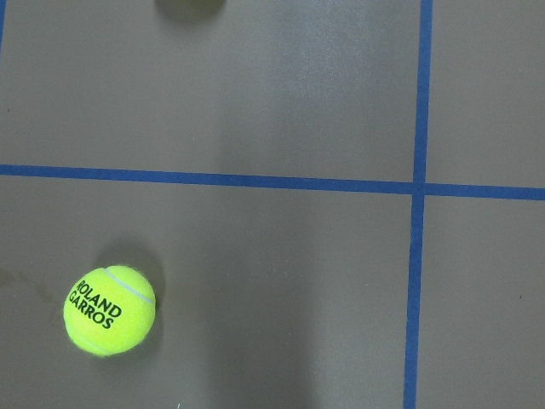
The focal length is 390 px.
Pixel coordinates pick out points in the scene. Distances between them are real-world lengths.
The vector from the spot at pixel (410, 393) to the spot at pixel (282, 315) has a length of 122 millimeters.
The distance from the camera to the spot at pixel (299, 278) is 338 millimeters.
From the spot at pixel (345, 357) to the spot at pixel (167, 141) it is 245 millimeters.
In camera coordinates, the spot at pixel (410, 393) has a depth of 323 millimeters.
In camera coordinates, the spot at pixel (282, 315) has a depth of 338 millimeters.
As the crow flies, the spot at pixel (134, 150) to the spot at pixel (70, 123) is 70 millimeters.
